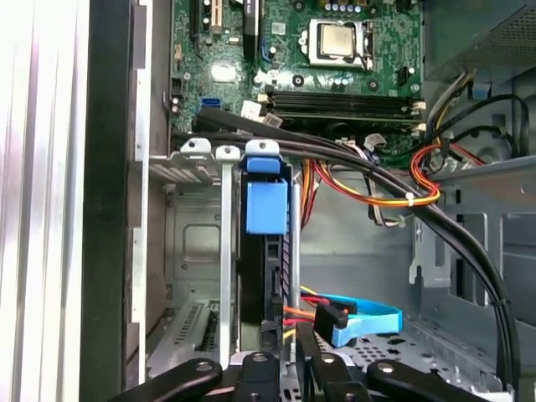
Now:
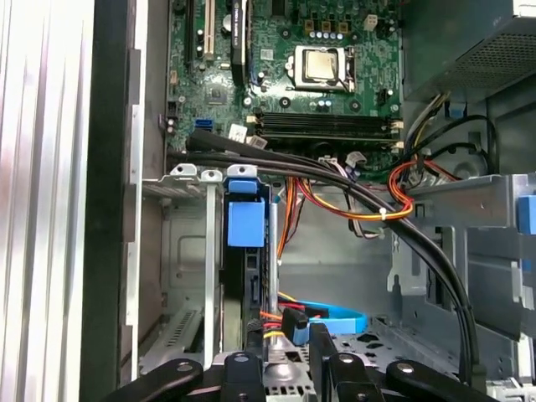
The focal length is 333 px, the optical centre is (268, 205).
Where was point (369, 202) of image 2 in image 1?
[393, 187]
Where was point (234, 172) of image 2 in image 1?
[254, 148]
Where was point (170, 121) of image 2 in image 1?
[174, 100]
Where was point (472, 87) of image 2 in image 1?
[501, 64]
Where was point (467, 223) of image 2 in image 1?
[501, 209]
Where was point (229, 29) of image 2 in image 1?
[238, 0]
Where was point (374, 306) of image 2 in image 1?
[393, 299]
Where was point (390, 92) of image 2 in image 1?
[411, 70]
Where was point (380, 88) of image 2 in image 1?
[400, 66]
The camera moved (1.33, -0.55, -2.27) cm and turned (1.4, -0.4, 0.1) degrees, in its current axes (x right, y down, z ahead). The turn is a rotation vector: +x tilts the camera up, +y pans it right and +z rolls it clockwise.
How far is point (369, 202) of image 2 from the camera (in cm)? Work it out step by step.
Match in image 1: (393, 187)
Lens distortion: small
Corrected for the turn = (393, 187) rotated by (-1.4, 0.4, -0.1) degrees = (396, 195)
Shift in x = 396 - 369 = 27 px
Pixels from centre = 396 - 268 = 128 px
Depth = (focal length * move right - pixels from centre * move ahead) / shift = (333 * 1.33 - 128 * (-2.27)) / 27 = (442.89 - (-290.56)) / 27 = 733.45 / 27 = 27.2 cm
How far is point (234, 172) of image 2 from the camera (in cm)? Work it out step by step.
Match in image 1: (254, 148)
Lens distortion: small
Corrected for the turn = (254, 148) rotated by (-1.4, 0.4, -0.1) degrees = (256, 156)
Shift in x = 256 - 234 = 22 px
Pixels from centre = 256 - 268 = -12 px
Depth = (focal length * move right - pixels from centre * move ahead) / shift = (333 * 1.33 - (-12) * (-2.27)) / 22 = (442.89 - 27.24) / 22 = 415.65 / 22 = 18.9 cm
